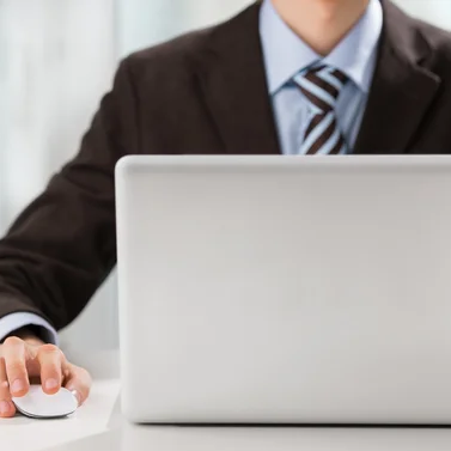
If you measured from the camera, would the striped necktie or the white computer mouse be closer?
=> white computer mouse
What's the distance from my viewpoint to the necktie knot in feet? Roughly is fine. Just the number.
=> 6
